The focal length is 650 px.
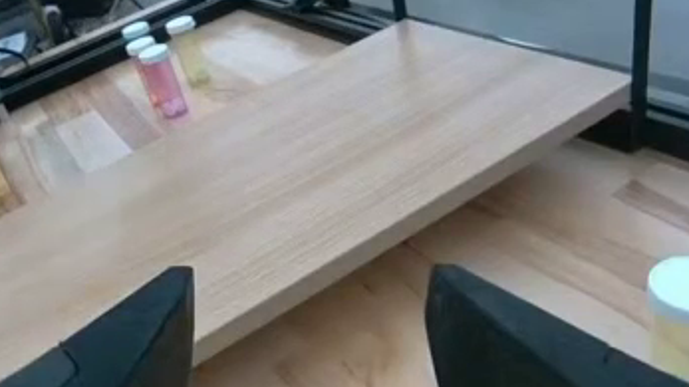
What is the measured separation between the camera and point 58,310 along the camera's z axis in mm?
298

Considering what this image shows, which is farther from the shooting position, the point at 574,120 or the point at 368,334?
the point at 574,120

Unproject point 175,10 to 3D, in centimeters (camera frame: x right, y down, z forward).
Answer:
(-21.2, -23.0, 78.5)

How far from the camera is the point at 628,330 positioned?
289 mm

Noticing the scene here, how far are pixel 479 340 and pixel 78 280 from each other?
0.911ft

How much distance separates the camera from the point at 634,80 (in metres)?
0.365

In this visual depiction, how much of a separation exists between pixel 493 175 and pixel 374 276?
0.079 metres

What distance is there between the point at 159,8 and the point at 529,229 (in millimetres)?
601

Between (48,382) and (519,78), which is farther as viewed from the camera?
(519,78)

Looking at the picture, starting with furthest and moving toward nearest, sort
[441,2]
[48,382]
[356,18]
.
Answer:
[441,2]
[356,18]
[48,382]

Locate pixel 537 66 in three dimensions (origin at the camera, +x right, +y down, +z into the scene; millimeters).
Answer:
(113, -76, 400)

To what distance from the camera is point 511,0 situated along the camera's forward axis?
9.490ft

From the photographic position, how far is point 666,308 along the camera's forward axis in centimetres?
21.9

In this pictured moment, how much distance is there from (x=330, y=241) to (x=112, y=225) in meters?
0.135

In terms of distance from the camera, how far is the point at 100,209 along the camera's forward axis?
371mm

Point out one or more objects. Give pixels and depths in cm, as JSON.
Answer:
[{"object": "shelf", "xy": [364, 163], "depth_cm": 35.3}]

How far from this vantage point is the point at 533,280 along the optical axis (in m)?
0.322

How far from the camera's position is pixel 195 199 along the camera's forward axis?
1.172 feet
